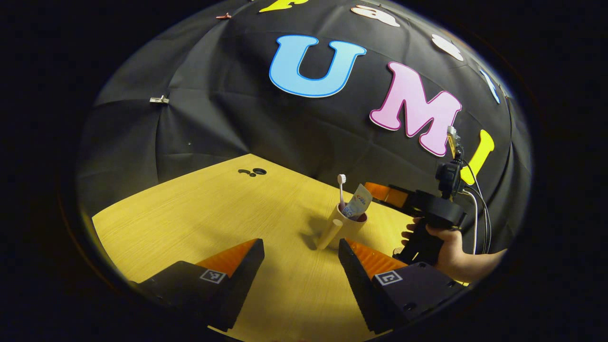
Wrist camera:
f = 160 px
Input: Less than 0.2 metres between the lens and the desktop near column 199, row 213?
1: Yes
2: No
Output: 2: No
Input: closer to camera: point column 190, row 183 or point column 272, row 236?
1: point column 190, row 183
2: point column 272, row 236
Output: 2: point column 272, row 236
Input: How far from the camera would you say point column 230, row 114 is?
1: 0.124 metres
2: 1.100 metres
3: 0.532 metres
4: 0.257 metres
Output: 3: 0.532 metres
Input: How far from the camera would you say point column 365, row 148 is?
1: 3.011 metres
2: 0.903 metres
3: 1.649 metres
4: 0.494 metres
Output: 4: 0.494 metres
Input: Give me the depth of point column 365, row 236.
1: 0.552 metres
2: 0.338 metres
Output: 2: 0.338 metres
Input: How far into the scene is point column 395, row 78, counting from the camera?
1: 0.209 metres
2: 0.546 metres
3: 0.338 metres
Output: 3: 0.338 metres
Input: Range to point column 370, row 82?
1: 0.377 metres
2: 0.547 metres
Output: 1: 0.377 metres
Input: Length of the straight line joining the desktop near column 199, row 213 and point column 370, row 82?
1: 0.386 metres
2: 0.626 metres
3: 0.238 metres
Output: 2: 0.626 metres
